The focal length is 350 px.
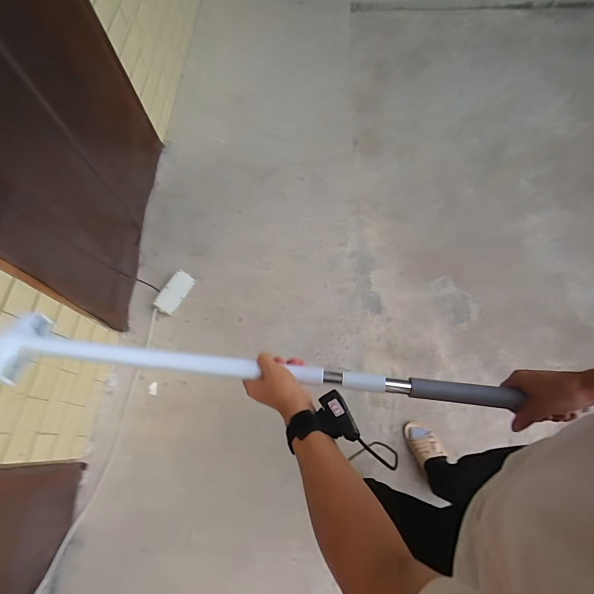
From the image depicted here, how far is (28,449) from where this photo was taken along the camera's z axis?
1.068 meters

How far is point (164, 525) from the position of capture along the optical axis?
49.56 inches

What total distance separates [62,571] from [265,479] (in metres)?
0.743

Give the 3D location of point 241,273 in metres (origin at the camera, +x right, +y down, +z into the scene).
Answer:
(-0.260, -0.114, 1.633)

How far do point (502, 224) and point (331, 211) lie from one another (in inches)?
35.86

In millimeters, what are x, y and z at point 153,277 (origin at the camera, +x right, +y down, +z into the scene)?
(-676, -94, 1615)

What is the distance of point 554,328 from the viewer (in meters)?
1.594

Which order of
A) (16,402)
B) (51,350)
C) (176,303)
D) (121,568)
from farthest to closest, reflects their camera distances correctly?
1. (176,303)
2. (121,568)
3. (16,402)
4. (51,350)

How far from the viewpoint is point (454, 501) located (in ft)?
3.977

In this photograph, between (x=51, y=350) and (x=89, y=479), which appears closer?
(x=51, y=350)

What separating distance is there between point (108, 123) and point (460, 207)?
71.11 inches

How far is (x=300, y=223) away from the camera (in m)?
1.745

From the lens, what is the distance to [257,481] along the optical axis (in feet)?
4.300

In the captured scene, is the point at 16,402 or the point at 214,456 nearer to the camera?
the point at 16,402

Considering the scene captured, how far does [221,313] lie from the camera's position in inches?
60.75

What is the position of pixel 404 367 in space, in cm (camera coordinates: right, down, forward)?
(45.4, 29.6, 150.0)

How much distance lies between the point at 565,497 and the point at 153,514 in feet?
4.485

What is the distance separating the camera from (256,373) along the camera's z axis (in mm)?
598

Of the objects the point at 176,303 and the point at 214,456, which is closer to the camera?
the point at 214,456

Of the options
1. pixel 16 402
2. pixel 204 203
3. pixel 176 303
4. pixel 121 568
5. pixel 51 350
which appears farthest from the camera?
pixel 204 203

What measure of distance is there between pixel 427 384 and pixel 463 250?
1.403m

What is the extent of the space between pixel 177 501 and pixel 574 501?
4.370 ft

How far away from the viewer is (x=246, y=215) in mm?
1754
